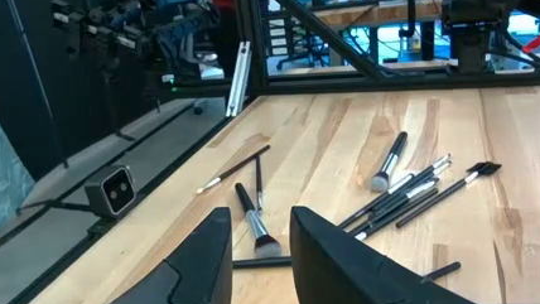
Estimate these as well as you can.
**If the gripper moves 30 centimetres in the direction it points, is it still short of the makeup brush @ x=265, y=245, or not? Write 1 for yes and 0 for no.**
0

